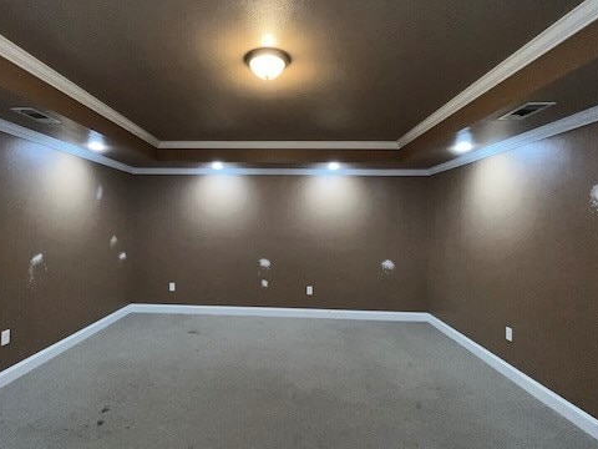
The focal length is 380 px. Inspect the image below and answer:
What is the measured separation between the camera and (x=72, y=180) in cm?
387

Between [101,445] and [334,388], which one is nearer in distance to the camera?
[101,445]

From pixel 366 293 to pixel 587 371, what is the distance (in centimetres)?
297

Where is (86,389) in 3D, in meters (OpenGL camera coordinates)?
(-1.71, -1.33, -2.88)

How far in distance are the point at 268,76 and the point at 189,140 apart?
255 centimetres

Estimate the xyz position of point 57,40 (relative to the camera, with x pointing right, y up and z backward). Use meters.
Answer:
(-1.37, 1.05, -2.02)

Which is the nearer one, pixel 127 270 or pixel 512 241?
pixel 512 241

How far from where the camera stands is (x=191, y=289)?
548 cm

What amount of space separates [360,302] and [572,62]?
406 cm

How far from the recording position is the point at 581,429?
269 cm

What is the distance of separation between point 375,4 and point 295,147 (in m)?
2.95

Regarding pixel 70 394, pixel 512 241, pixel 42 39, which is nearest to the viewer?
pixel 42 39

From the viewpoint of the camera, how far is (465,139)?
11.6 ft

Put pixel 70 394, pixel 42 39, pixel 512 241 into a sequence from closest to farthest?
1. pixel 42 39
2. pixel 70 394
3. pixel 512 241

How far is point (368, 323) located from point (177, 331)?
256 cm

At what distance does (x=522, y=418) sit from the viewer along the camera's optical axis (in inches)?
110

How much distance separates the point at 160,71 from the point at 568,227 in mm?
3126

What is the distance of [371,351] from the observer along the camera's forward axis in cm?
413

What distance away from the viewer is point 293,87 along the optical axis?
9.35 feet

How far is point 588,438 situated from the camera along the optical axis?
2.59m

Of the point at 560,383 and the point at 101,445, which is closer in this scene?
the point at 101,445

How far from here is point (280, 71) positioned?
2.36 metres

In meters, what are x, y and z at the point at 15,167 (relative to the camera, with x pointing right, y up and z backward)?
(-2.43, 0.49, -3.01)
